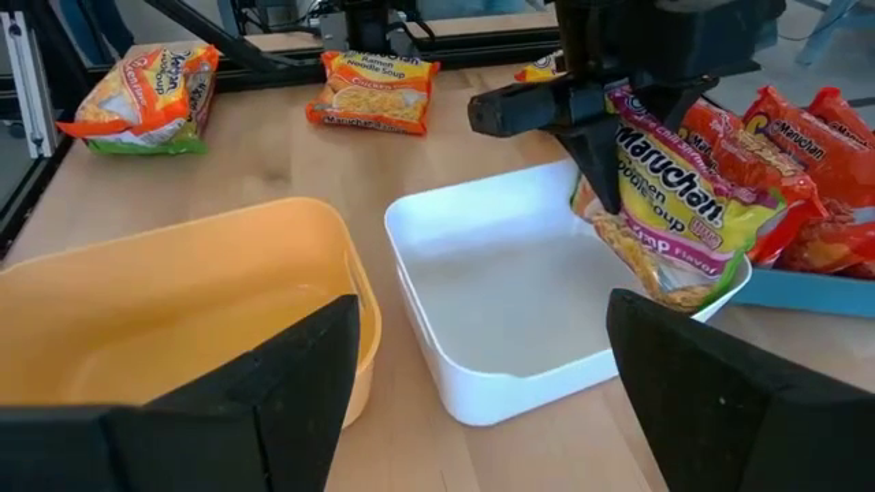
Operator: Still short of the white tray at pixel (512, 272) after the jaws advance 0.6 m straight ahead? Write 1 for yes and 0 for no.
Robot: 0
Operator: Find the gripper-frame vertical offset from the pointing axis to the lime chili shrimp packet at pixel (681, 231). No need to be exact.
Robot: down 0.03 m
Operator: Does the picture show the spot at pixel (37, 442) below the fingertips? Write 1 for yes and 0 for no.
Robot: 1
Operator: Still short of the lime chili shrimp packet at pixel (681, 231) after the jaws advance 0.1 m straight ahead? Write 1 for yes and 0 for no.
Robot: 1
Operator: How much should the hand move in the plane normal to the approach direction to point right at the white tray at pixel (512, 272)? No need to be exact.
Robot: right 0.05 m, down 0.09 m
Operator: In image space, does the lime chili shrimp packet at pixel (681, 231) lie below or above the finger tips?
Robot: above
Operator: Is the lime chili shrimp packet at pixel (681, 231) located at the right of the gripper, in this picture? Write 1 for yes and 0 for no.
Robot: 1
